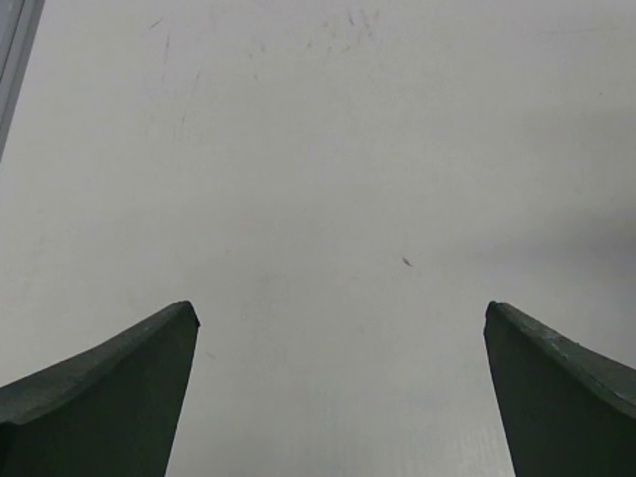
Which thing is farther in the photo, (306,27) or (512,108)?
(306,27)

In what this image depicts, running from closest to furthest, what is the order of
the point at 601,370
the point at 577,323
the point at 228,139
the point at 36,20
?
the point at 601,370
the point at 577,323
the point at 228,139
the point at 36,20

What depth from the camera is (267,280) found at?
0.343m

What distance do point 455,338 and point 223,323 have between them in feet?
0.450

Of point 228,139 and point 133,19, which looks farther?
point 133,19

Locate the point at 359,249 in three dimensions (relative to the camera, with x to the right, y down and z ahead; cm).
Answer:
(2.5, 0.7, 34.2)

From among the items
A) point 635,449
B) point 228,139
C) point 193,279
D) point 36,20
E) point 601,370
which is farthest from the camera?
point 36,20

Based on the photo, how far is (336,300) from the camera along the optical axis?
331 mm

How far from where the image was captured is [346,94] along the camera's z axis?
1.287 ft

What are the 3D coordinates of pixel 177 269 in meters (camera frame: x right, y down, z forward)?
(-0.089, 0.020, 0.356)

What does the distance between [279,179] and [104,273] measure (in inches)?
5.07

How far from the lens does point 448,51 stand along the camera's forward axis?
1.294 feet

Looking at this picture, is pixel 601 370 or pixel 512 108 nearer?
pixel 601 370

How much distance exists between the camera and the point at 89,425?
90 millimetres

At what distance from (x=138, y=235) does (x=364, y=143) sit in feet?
0.531

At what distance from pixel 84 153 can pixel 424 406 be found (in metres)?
0.293

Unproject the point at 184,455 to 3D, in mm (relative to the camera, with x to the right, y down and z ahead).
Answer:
(-74, 120, 308)

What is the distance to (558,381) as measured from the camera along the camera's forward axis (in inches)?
3.81

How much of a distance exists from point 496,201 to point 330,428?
0.552ft

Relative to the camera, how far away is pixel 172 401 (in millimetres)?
131

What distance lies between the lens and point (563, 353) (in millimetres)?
101

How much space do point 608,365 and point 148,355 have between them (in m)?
0.088

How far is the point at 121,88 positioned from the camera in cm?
42.8
